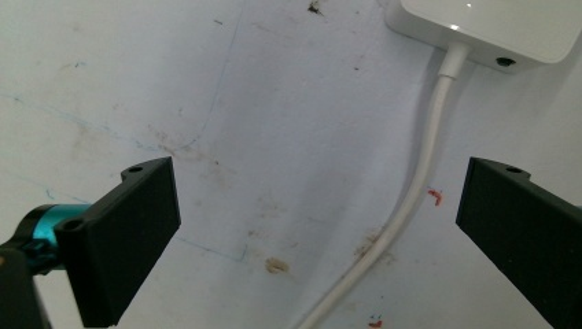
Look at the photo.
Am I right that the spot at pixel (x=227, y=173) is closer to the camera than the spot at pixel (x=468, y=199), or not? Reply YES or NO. NO.
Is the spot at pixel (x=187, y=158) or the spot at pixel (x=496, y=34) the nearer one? spot at pixel (x=496, y=34)
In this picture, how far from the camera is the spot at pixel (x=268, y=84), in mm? 183
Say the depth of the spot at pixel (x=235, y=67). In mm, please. 183
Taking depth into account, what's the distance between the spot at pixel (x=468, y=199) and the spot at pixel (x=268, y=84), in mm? 126
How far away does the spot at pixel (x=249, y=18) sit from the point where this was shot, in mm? 177
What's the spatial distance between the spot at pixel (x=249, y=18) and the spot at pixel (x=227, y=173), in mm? 96
